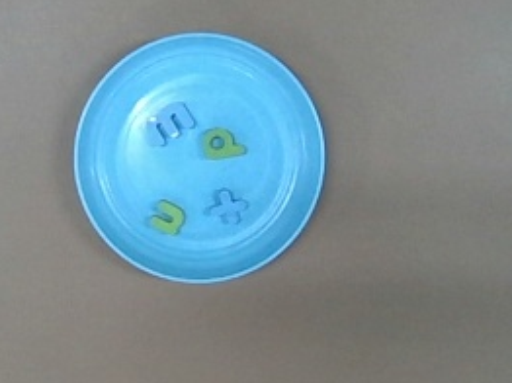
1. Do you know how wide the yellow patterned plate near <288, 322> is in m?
The camera can't see the yellow patterned plate from here.
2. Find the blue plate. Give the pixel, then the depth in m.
<204, 159>, 0.625 m
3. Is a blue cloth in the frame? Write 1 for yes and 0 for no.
0
